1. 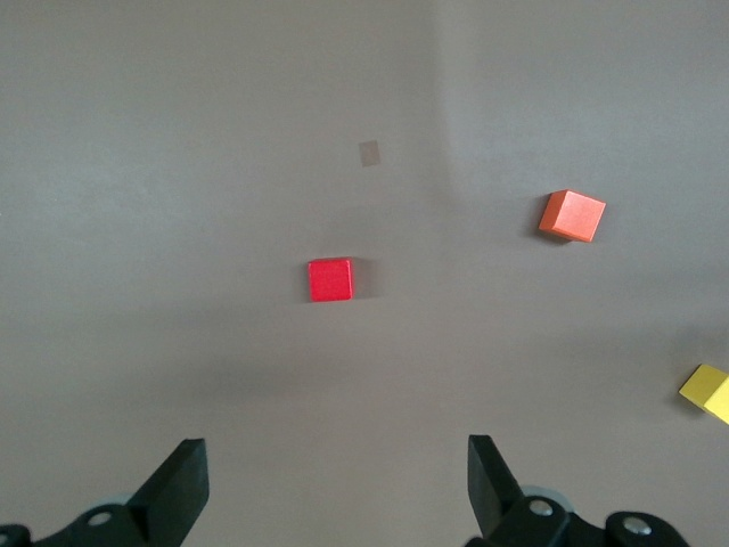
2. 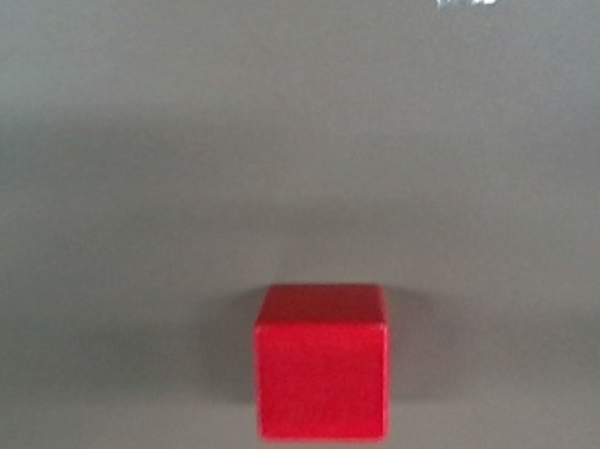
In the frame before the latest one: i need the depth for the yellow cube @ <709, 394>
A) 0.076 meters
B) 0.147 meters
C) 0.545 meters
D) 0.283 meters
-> C)
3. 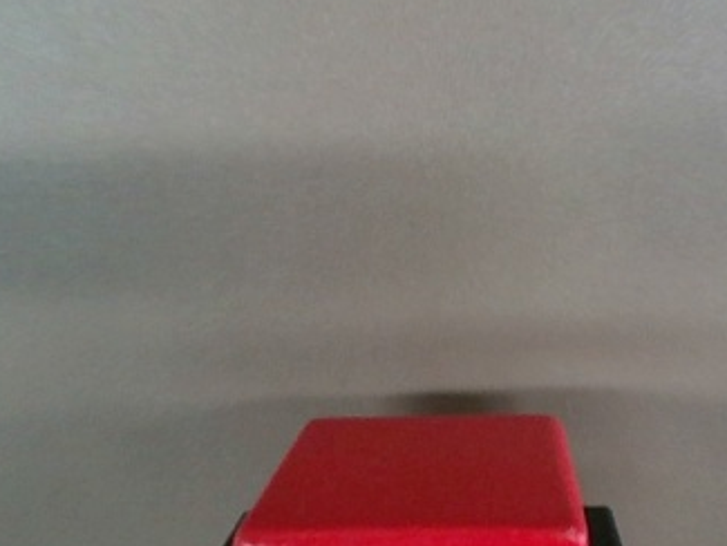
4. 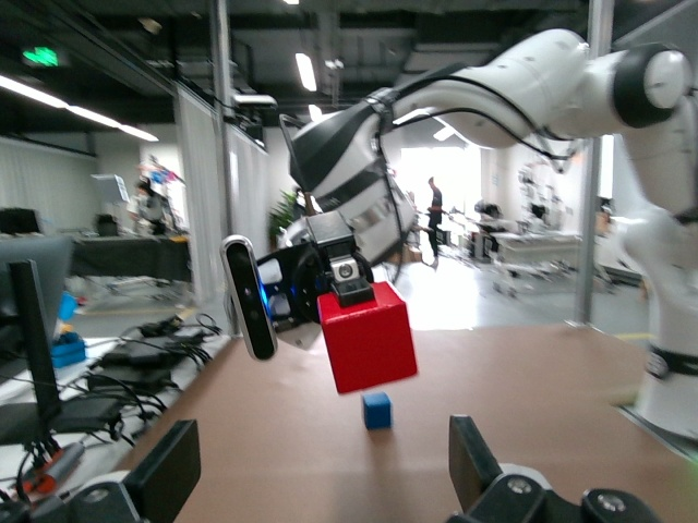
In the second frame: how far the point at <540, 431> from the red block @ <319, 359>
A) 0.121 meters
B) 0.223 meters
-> A)
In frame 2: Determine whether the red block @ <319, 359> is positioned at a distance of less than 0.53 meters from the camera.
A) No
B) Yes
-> B)
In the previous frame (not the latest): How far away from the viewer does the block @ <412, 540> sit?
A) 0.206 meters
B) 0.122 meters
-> B)
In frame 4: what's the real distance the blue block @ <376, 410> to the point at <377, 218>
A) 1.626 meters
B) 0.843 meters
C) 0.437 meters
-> C)
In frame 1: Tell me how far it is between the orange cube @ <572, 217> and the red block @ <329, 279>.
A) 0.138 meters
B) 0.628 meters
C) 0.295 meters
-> C)
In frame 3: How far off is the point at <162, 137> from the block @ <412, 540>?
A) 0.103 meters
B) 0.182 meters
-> A)
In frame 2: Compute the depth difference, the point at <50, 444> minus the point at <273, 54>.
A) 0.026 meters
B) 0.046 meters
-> B)
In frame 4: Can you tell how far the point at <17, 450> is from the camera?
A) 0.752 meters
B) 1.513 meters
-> A)
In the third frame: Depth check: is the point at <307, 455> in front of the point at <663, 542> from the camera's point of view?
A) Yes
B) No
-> A)
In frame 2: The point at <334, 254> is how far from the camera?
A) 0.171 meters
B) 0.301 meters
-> B)
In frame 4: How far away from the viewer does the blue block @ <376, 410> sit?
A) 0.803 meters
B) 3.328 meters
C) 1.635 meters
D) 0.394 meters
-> A)
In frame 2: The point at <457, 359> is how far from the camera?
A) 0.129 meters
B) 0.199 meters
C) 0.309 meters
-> C)
